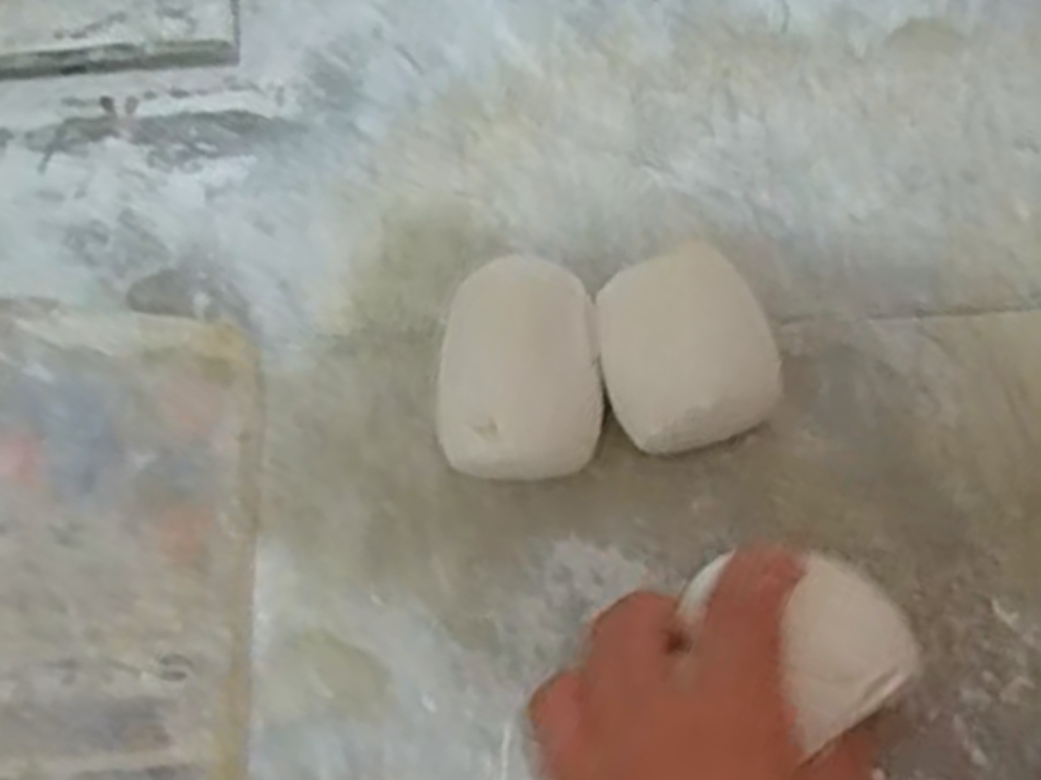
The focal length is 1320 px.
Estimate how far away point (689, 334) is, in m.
0.404
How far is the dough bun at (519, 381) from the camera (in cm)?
42.5
